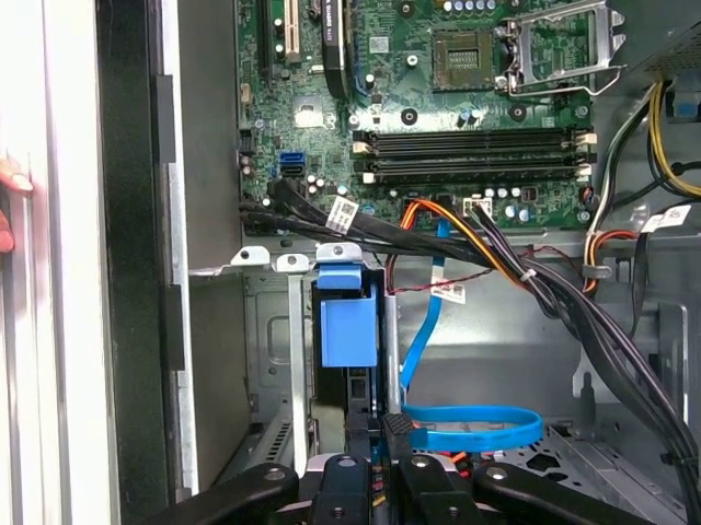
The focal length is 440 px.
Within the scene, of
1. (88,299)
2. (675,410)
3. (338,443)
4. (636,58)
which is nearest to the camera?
(338,443)

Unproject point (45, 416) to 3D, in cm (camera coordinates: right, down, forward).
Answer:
(-23.9, 11.8, 33.9)

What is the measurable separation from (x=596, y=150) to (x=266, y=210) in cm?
21.7

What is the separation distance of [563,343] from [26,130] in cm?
43.9

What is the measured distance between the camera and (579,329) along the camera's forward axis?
0.224 metres

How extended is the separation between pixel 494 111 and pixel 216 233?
0.204 meters

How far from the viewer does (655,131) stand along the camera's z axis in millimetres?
271

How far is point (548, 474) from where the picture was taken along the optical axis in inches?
10.18

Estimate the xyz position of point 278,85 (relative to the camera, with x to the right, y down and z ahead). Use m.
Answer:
(-0.048, -0.128, 0.304)

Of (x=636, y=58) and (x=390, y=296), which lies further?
(x=636, y=58)

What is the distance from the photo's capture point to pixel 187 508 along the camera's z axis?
0.094 meters

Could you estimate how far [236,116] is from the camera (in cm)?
29.6

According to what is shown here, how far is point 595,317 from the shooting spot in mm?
227

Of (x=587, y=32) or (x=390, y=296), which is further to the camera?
(x=587, y=32)

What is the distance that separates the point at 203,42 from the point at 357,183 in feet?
0.416

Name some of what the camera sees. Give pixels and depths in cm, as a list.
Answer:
- disk (347, 327): 16.7 cm

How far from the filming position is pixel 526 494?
10.0 centimetres

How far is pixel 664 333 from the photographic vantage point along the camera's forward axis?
295 mm
